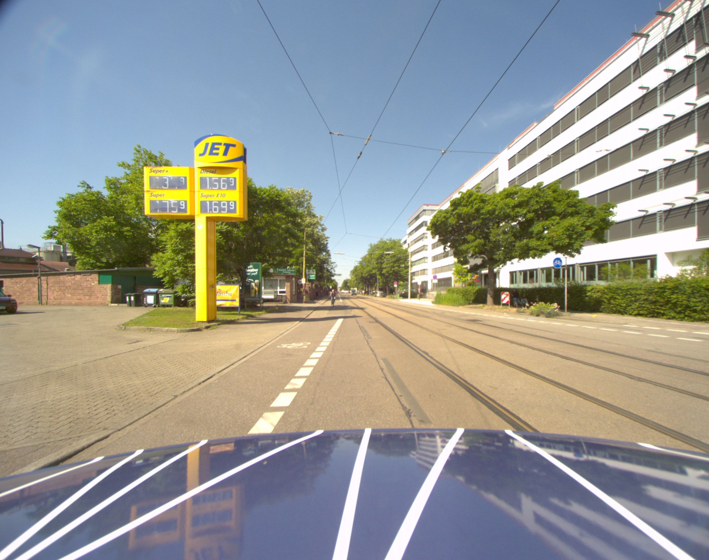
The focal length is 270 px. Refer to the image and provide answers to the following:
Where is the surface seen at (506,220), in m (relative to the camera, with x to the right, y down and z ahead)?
(13.67, -5.31, 23.98)

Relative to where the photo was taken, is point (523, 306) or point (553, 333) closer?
point (553, 333)

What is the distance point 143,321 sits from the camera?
12.8 meters

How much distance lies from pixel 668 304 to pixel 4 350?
2456cm

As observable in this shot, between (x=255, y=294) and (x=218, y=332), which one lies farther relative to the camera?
(x=255, y=294)

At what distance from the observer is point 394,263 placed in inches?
2120

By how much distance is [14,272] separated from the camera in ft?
116

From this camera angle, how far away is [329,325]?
13307mm

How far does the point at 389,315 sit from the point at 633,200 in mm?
22050

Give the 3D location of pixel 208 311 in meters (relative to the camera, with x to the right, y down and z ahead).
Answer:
(-6.16, 1.37, 11.99)

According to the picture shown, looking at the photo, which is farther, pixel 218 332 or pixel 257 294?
pixel 257 294

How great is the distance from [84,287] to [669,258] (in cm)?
4794

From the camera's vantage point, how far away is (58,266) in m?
47.6

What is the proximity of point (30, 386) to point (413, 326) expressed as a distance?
438 inches

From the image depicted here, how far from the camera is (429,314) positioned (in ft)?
57.7

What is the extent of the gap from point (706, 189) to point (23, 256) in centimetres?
6794

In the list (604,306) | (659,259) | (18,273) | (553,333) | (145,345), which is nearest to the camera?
(145,345)

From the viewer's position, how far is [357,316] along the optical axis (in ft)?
57.3

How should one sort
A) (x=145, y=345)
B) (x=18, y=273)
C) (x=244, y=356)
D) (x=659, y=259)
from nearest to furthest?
(x=244, y=356)
(x=145, y=345)
(x=659, y=259)
(x=18, y=273)

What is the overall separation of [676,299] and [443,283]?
162 feet

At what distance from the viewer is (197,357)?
7243 millimetres

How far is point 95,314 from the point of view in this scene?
17.7 metres

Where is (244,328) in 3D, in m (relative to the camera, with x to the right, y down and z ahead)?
(-4.78, 2.15, 12.18)
